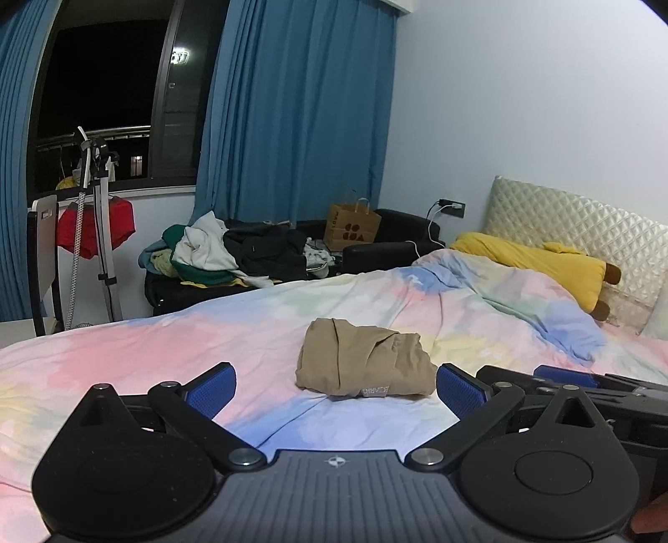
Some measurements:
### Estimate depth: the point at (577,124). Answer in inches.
41.2 in

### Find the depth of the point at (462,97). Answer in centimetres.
152.8 cm

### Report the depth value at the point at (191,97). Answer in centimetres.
148.1 cm

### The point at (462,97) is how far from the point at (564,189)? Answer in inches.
32.5 in

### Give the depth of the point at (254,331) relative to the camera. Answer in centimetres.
66.1 cm

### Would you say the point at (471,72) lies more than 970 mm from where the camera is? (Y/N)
Y

